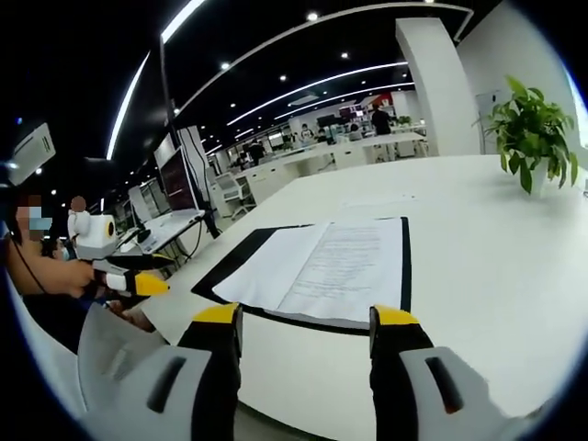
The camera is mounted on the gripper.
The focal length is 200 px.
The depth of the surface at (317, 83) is 412 centimetres.
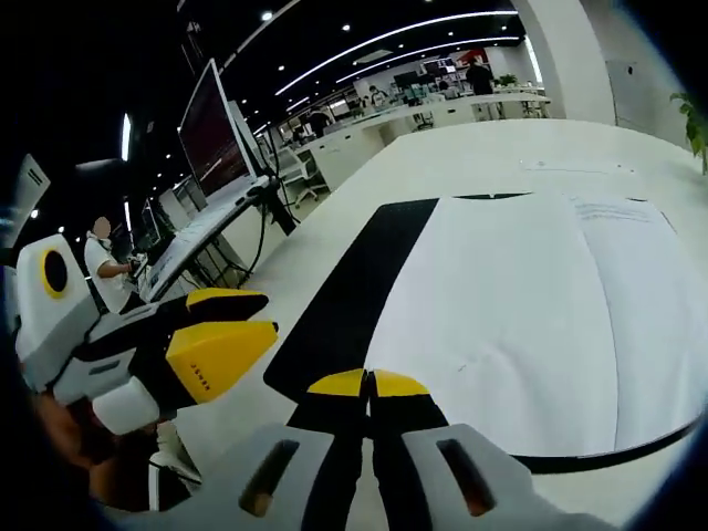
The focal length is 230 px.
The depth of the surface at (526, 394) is 10 centimetres.
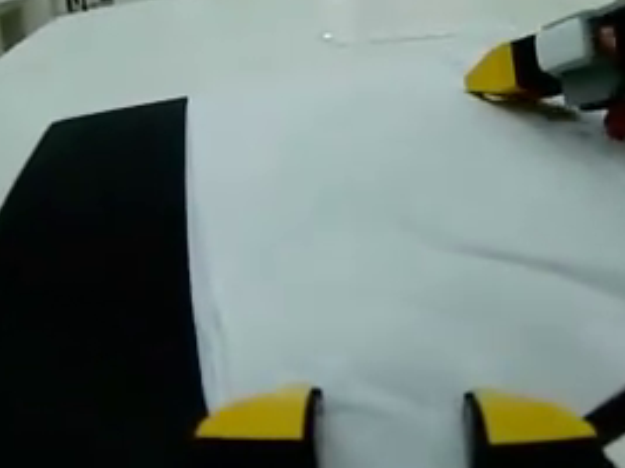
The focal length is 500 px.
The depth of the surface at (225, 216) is 21 centimetres.
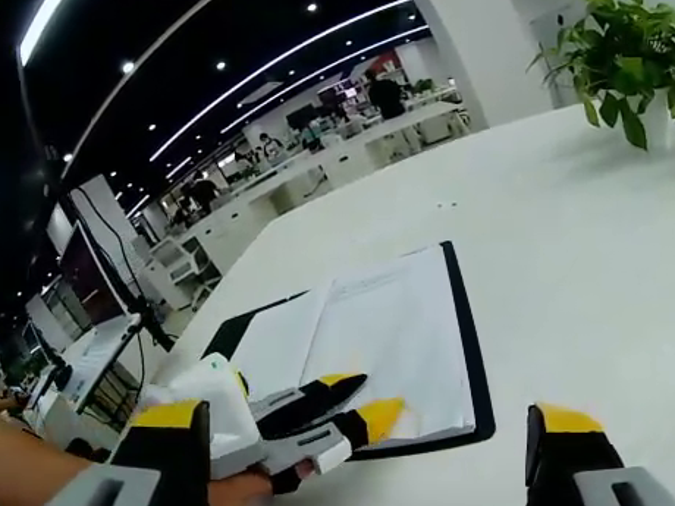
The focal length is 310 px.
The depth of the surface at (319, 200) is 118 centimetres.
